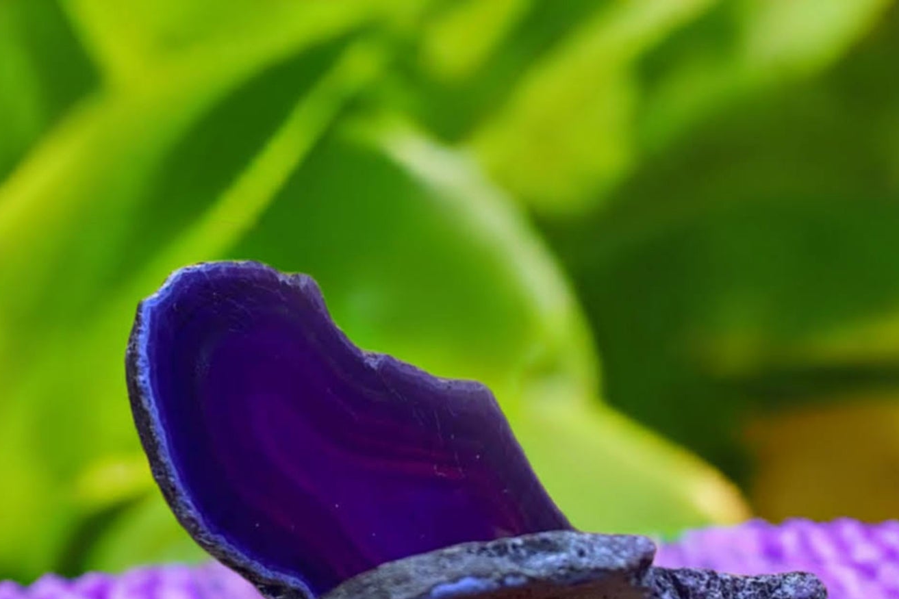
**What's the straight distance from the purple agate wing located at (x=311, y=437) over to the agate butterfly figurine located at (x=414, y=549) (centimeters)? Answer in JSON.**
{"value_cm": 2.0}

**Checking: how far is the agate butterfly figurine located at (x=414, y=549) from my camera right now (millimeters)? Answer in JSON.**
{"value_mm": 256}

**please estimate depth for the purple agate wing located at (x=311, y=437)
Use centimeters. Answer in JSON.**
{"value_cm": 25.3}

